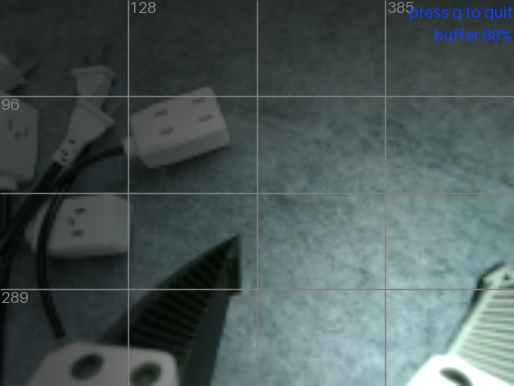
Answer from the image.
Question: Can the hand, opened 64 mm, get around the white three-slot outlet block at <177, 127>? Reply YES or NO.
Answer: YES.

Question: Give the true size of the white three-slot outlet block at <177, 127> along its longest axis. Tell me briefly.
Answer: It's 51 mm long.

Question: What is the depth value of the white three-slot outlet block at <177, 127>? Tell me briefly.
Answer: Its depth is about 186 mm.

